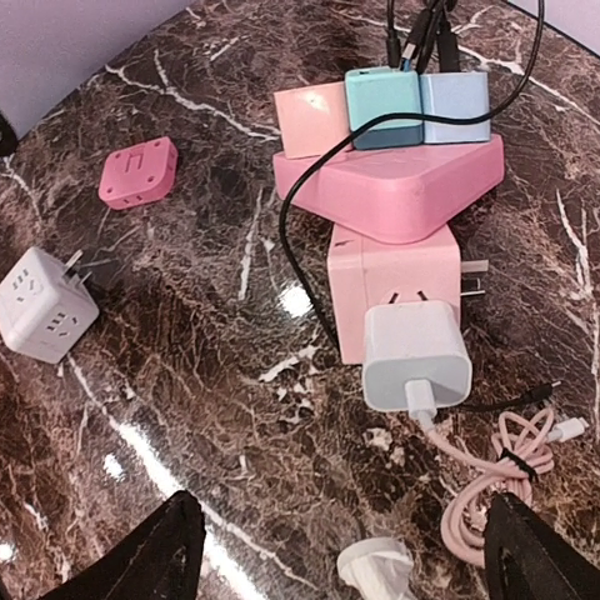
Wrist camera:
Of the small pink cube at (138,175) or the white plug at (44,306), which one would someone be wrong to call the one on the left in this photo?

the small pink cube

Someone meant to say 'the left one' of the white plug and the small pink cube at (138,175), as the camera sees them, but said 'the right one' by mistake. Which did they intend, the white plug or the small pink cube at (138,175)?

the white plug

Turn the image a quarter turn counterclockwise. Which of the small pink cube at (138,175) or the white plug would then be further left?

the small pink cube

